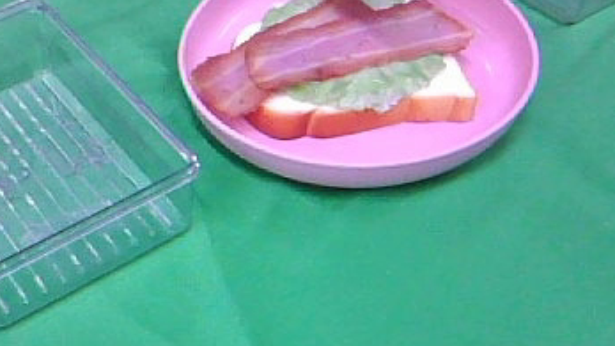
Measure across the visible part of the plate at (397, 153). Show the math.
True span ~ 20.8 cm
Opposite edges: (179, 66), (537, 66)
Span in pixels = 537 - 179 = 358 px
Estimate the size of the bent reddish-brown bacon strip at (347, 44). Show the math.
True span ~ 13.3 cm
Opposite edges: (247, 66), (457, 21)
Span in pixels = sqrt((457 - 247)**2 + (66 - 21)**2) = 215 px
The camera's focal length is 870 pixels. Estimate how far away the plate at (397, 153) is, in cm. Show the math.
Depth = focal length * true span / span in pixels = 870 * 20.8 / 358 = 50.5 cm
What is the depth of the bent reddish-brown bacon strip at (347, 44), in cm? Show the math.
Depth = focal length * true span / span in pixels = 870 * 13.3 / 215 = 53.8 cm
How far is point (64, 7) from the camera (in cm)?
62.2
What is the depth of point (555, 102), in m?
0.526
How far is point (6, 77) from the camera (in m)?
0.564
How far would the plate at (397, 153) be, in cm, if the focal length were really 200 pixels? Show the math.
Depth = focal length * true span / span in pixels = 200 * 20.8 / 358 = 11.6 cm
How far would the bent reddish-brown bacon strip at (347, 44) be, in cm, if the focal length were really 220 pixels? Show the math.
Depth = focal length * true span / span in pixels = 220 * 13.3 / 215 = 13.6 cm
